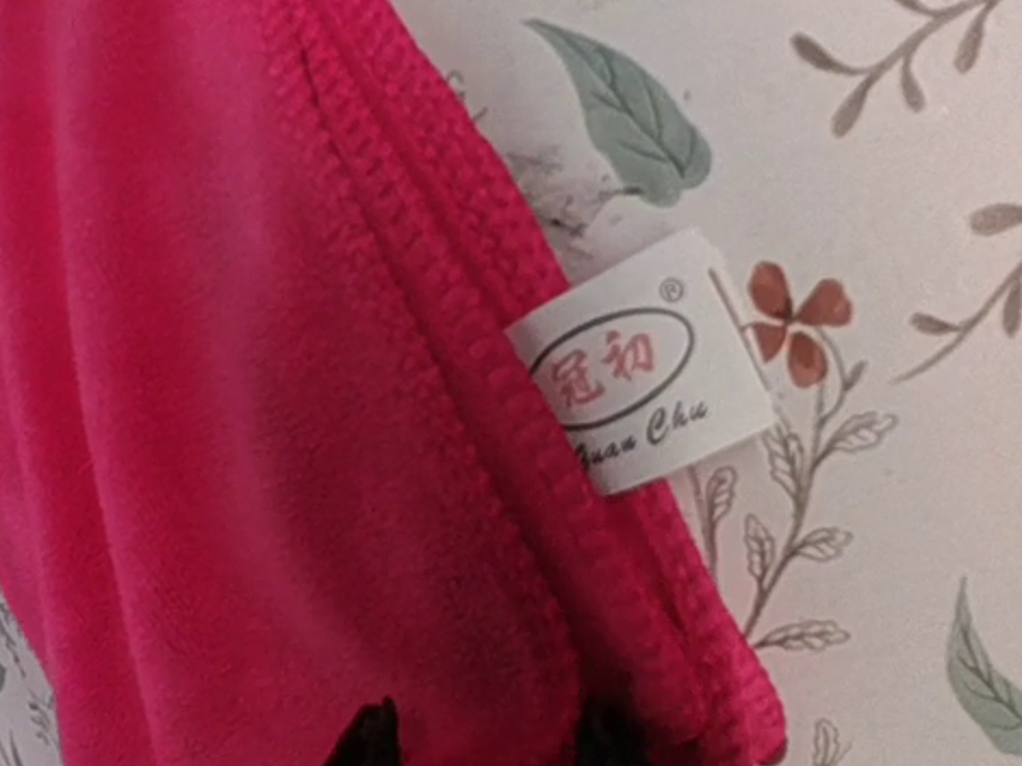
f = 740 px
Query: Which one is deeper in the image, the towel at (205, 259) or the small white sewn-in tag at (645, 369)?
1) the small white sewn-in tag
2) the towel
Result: 2
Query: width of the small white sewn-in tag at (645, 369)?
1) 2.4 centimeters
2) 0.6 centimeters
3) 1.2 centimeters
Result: 1
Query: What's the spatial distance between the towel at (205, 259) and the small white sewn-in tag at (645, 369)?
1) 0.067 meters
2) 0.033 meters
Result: 1
